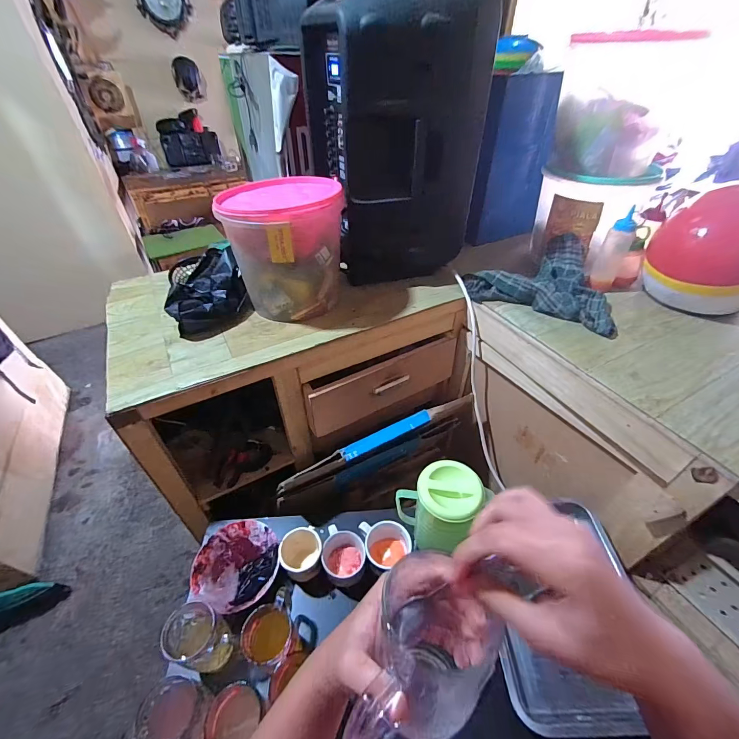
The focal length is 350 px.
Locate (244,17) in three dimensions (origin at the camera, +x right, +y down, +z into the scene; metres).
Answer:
(-0.404, -1.135, 1.144)

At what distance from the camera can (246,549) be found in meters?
0.694

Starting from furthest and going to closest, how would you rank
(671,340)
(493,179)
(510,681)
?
1. (493,179)
2. (671,340)
3. (510,681)

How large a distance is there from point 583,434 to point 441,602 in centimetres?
58.9

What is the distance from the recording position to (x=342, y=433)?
99.6 cm

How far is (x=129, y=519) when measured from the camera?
5.133 ft

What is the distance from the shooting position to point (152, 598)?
135.8 centimetres

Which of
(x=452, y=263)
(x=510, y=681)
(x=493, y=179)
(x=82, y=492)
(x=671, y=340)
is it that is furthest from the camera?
(x=82, y=492)

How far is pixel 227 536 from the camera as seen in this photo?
69.6 cm

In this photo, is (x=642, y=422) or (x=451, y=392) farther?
(x=451, y=392)

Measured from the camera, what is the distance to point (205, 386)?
2.196ft

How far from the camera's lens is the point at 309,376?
0.782m

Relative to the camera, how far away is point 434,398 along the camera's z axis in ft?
3.434

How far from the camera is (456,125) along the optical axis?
71.7 cm

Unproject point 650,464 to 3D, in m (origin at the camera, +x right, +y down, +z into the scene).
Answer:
(0.478, 0.162, 0.605)

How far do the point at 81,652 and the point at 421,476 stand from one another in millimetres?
1504

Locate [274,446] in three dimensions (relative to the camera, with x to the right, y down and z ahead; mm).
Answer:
(-255, 206, 949)

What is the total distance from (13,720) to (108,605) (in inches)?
13.63

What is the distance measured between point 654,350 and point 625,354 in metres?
0.058

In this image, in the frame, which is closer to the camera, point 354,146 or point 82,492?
point 354,146

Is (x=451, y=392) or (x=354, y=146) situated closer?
(x=354, y=146)

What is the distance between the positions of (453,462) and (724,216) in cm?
78.9

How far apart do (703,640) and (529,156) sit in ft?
4.105
